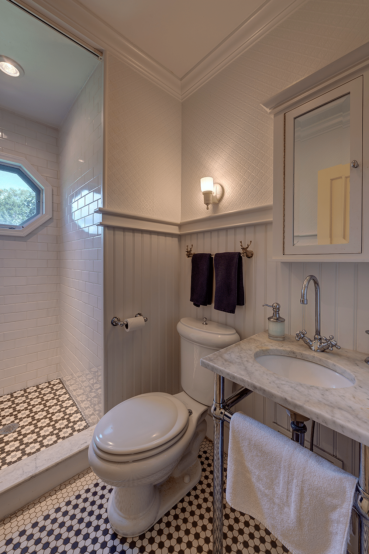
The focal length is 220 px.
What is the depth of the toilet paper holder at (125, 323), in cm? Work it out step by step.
Edges: (111, 324), (147, 318)
Physical span ≈ 22.7 cm
Span in pixels = √((147 - 111)² + (324 - 318)²) = 36 px
Depth = focal length · physical span / span in pixels = 220 · 22.7 / 36 = 138.7 cm
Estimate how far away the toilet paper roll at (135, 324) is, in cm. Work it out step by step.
Edges: (125, 328), (144, 323)
Physical span ≈ 12.4 cm
Span in pixels = √((144 - 125)² + (328 - 323)²) = 20 px
Depth = focal length · physical span / span in pixels = 220 · 12.4 / 20 = 136.4 cm
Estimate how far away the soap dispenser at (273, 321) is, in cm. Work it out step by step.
Edges: (272, 303), (279, 340)
Physical span ≈ 18.2 cm
Span in pixels = √((279 - 272)² + (340 - 303)²) = 38 px
Depth = focal length · physical span / span in pixels = 220 · 18.2 / 38 = 105.4 cm
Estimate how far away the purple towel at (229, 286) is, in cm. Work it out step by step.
Edges: (229, 252), (229, 313)
Physical span ≈ 36.8 cm
Span in pixels = 313 - 252 = 61 px
Depth = focal length · physical span / span in pixels = 220 · 36.8 / 61 = 132.7 cm
